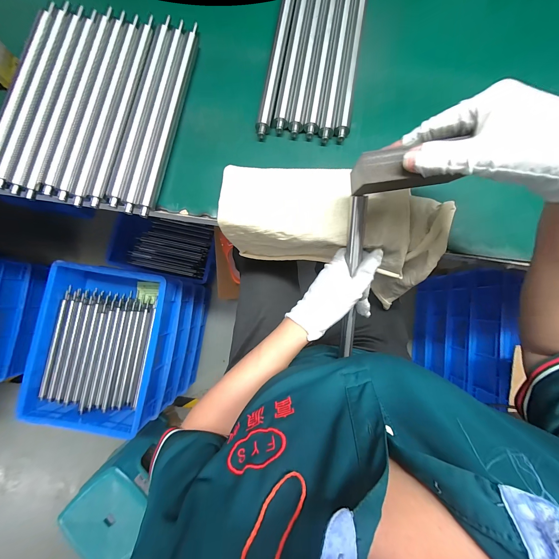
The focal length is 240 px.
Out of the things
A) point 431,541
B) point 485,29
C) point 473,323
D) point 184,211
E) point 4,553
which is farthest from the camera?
point 4,553

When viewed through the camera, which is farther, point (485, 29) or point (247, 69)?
point (485, 29)

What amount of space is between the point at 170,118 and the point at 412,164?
30.0cm

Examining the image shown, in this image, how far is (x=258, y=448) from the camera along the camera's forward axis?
189mm

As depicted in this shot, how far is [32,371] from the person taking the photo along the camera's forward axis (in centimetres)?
61.5

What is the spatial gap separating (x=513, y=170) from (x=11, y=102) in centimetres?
54.2

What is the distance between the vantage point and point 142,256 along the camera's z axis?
37.90 inches

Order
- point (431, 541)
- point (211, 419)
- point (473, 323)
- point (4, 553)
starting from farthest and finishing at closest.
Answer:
1. point (4, 553)
2. point (473, 323)
3. point (211, 419)
4. point (431, 541)

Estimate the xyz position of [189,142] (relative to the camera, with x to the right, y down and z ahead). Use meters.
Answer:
(-0.117, -0.177, 0.318)

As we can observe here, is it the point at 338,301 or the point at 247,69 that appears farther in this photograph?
the point at 247,69

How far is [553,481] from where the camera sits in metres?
0.150

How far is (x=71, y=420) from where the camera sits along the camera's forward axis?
62.4cm

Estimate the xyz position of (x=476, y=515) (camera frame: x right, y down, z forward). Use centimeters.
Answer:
(10.7, 12.8, 13.3)

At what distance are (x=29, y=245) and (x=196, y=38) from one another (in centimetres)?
133.3

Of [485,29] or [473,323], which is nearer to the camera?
[485,29]

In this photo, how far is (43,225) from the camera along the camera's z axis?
117.2 centimetres

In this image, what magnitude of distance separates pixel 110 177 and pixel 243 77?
0.721 ft

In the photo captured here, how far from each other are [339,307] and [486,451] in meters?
0.167

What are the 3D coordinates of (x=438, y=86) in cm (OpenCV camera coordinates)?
(29.1, -35.3, 44.8)

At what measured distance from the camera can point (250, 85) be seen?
33.1cm

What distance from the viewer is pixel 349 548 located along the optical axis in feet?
0.396

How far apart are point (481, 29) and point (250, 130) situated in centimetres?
42.2

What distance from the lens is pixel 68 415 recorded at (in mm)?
627
